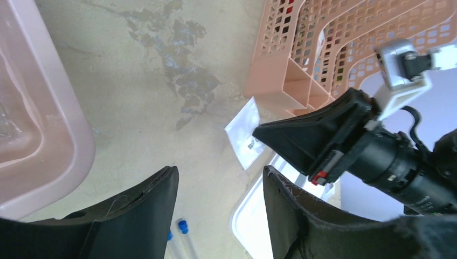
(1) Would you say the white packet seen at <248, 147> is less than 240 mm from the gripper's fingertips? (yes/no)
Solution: Yes.
